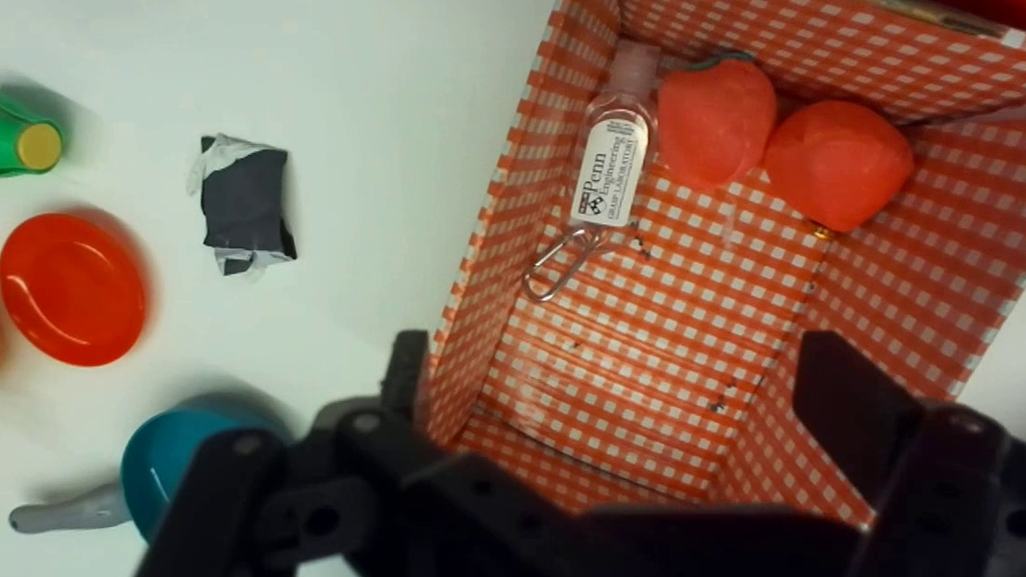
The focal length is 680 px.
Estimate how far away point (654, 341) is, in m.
0.349
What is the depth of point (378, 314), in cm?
38.2
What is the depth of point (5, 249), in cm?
40.1
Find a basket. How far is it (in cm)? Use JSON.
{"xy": [613, 387], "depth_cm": 35.8}
